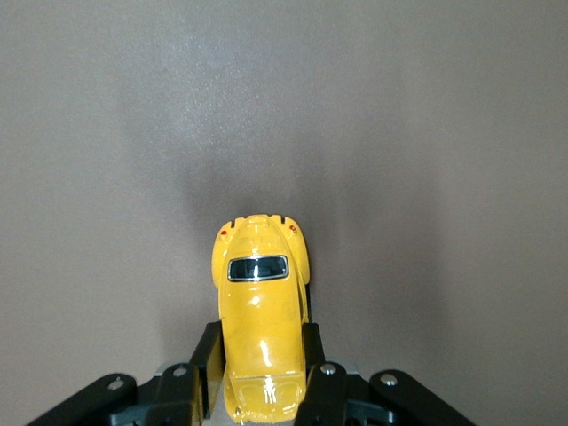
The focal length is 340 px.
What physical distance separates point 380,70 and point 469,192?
0.262 feet

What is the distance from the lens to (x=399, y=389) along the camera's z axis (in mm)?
103

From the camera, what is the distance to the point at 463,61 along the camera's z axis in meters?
0.17

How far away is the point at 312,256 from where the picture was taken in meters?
0.18

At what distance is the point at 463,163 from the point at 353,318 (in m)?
0.10

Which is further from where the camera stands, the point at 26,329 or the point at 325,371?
the point at 26,329

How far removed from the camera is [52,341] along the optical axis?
7.14 inches

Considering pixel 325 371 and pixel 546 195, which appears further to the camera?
pixel 546 195

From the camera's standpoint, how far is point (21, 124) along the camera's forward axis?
0.17 meters

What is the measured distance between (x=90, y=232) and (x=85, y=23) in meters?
0.10

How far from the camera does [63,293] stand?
179 mm

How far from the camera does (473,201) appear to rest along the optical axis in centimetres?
18.4

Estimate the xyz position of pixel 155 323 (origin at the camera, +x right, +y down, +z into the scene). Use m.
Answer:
(-0.070, 0.058, 0.183)

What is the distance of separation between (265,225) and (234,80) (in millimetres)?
75

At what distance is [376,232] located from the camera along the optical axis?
0.602 feet

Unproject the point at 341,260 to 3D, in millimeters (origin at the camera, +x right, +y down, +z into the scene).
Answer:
(30, 25, 184)

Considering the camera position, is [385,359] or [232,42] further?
[385,359]

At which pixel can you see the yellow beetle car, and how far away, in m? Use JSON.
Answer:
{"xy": [261, 311], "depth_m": 0.147}
